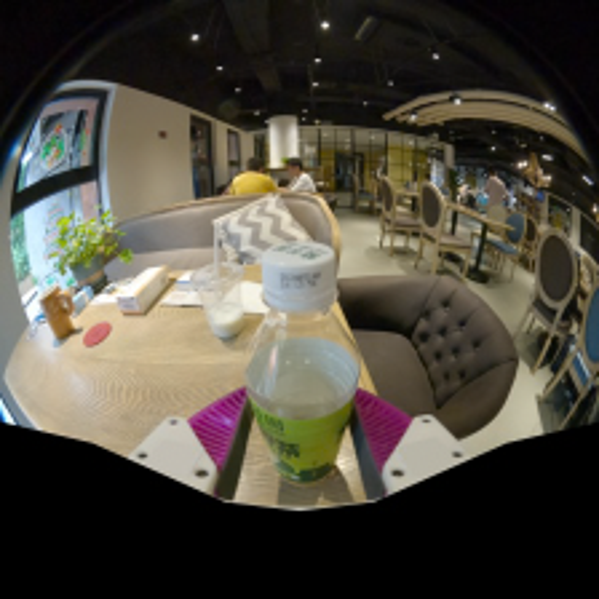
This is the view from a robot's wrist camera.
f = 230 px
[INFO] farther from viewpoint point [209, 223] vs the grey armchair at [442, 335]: Point [209, 223].
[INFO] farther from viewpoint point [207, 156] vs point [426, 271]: Point [207, 156].
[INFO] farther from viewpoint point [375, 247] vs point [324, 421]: Point [375, 247].
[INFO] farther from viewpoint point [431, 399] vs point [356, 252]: Point [356, 252].
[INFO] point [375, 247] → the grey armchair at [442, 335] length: 2.7 m.
